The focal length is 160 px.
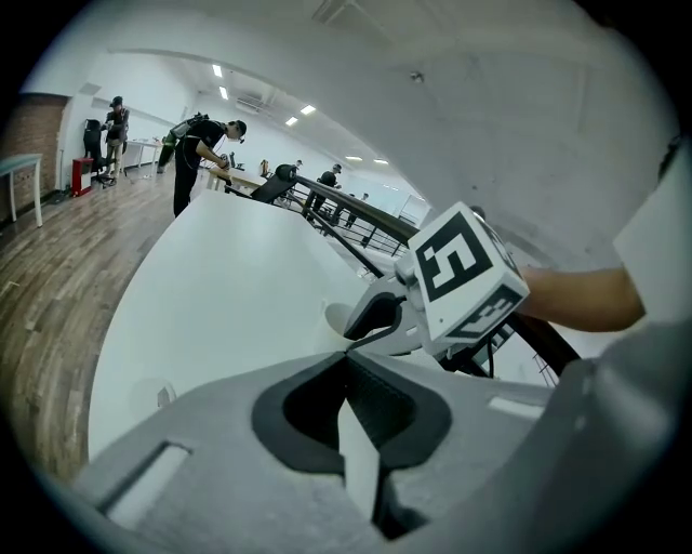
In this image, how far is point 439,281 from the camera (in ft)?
0.353

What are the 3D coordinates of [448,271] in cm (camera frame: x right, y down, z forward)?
(7.3, -0.2, 10.4)

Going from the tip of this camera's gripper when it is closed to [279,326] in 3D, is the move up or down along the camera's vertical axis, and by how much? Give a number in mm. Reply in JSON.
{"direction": "down", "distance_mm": 35}

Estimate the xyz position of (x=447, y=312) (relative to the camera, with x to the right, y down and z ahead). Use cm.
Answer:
(6.7, 2.5, 9.6)

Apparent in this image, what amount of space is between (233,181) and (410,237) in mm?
1776

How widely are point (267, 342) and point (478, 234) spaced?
0.276m

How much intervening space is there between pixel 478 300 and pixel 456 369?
493 mm

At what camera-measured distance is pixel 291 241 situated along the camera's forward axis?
1.947ft

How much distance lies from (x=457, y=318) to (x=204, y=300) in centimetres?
32.6

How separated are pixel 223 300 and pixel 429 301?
29.9cm

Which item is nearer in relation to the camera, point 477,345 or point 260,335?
point 260,335

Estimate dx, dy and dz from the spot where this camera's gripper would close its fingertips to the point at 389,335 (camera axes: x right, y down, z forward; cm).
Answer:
(3.8, 1.1, 5.1)

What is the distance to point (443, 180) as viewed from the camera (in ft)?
10.815

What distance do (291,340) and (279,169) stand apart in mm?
1843

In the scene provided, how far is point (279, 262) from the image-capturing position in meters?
0.432

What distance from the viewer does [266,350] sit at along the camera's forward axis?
210mm

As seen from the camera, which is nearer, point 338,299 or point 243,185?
point 338,299

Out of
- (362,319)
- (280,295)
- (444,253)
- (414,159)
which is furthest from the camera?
(414,159)

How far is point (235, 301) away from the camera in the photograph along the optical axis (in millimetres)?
252

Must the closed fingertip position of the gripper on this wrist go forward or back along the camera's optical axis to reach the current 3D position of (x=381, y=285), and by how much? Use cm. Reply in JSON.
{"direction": "forward", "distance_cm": 9.3}

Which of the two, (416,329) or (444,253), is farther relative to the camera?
(416,329)

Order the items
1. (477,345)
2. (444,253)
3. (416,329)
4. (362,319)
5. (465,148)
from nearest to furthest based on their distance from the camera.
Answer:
(444,253)
(416,329)
(362,319)
(477,345)
(465,148)

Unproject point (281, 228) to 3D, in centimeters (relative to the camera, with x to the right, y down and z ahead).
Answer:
(-27.2, -19.4, 66.2)

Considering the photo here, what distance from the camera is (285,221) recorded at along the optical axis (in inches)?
30.66

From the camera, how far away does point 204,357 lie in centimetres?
15.2

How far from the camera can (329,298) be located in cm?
39.7

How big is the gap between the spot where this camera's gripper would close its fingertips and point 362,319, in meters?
0.094
